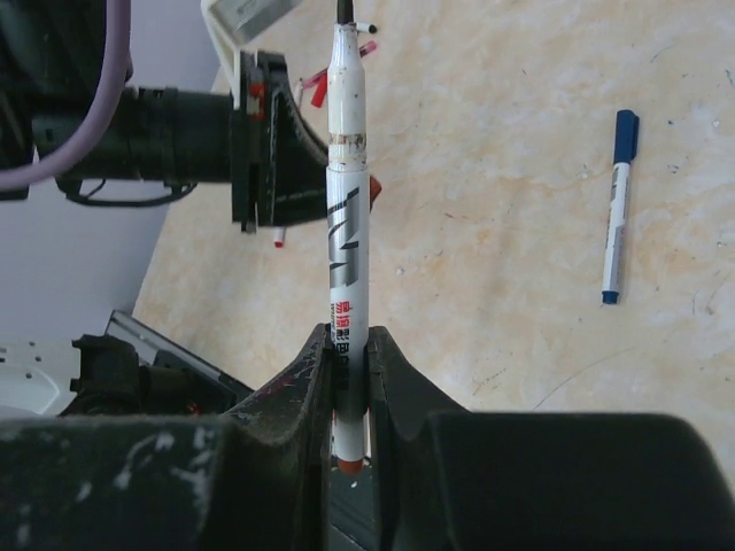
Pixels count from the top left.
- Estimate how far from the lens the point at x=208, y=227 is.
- Approx. 0.657 meters
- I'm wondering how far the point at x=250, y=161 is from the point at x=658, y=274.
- Approx. 0.267 meters
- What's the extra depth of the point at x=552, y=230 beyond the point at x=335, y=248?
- Approx. 0.229 meters
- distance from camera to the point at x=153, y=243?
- Approx. 0.810 meters
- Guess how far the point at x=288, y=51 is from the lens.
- Approx. 0.650 meters
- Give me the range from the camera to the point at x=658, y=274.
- Approx. 0.287 meters
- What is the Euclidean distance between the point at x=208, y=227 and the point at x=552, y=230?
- Approx. 0.492 meters
